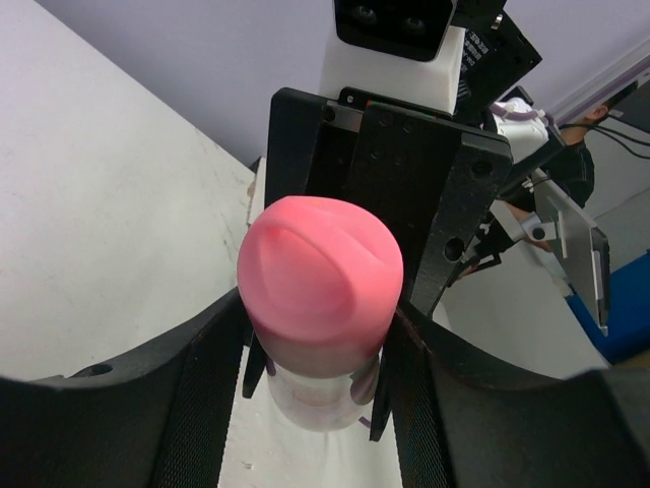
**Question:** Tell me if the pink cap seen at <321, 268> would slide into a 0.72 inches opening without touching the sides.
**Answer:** no

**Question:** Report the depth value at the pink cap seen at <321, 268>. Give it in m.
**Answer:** 0.096

